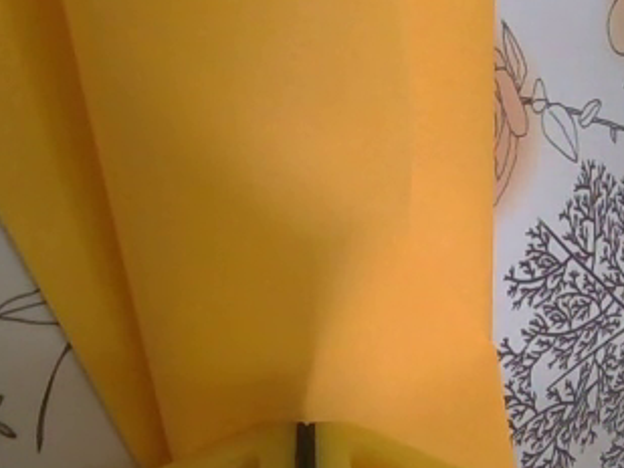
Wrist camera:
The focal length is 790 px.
distance from the surface at <168, 414> to the surface at <154, 321> (centimeters)	1.1
range to the surface at <154, 321> (centimeters)	7.8
the surface at <245, 293> z-depth (centimeters)	7.9
